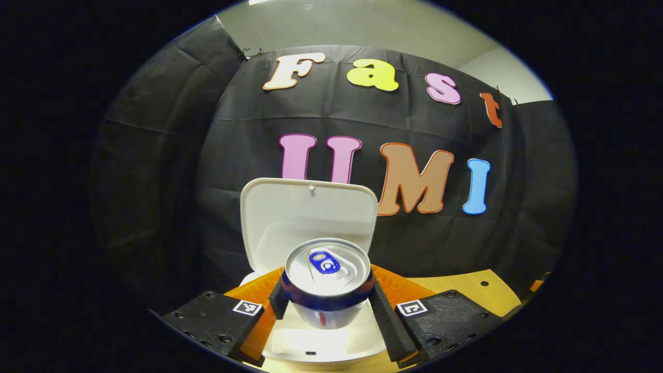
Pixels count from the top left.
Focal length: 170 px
From the lens, the surface at (284, 290) is about 10 cm away.
Looking through the camera, the lid at (309, 215) is about 20 cm away.
The distance of the pop can at (328, 282) from the lid at (309, 215) is about 11 cm.
